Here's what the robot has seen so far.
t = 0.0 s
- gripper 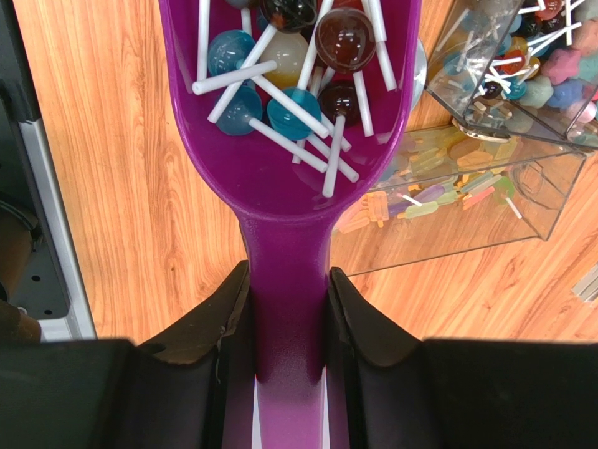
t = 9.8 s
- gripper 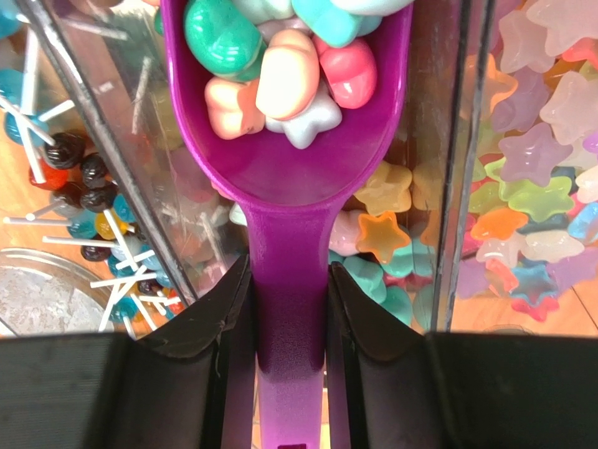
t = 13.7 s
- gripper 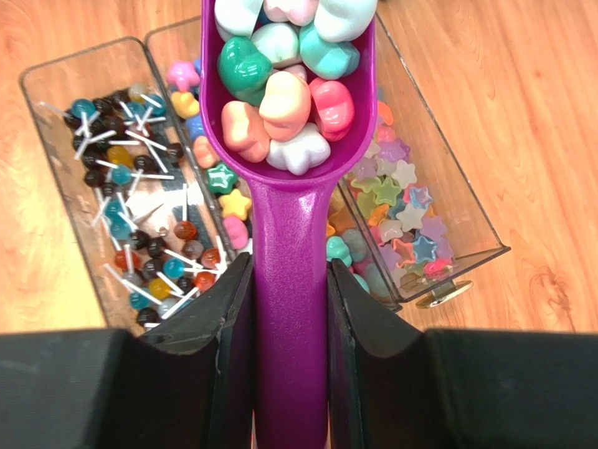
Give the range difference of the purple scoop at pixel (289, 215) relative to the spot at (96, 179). -6.7 inches
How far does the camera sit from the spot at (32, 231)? 11.1 inches
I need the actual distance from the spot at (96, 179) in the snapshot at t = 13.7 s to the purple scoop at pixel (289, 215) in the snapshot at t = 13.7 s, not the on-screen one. 8.8 inches
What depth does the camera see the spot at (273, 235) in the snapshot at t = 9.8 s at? 4.1 inches
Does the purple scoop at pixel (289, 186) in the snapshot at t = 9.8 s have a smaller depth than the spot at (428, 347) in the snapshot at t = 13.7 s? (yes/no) no
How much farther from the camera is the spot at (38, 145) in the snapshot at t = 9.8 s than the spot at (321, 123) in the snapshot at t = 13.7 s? 1.9 inches
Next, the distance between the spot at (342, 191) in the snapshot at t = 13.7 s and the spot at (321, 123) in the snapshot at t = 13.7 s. 7.1 inches
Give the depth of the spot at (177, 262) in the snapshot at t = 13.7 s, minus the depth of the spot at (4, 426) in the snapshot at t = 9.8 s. 9.7 inches
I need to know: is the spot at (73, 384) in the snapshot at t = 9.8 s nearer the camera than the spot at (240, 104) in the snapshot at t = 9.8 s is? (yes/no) yes
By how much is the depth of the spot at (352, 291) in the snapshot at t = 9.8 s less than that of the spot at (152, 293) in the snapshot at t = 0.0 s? 9.6 inches
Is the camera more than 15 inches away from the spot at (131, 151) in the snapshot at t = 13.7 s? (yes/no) no
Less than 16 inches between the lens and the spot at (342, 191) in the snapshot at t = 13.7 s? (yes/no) yes
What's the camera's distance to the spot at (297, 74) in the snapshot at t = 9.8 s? 4.0 inches
